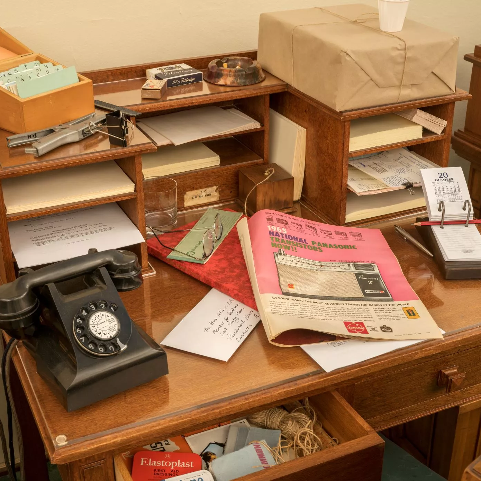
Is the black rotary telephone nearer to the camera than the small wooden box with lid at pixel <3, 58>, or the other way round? the black rotary telephone
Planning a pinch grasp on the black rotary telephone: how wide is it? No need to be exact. 22 cm
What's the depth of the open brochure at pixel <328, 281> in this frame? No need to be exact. 155 cm
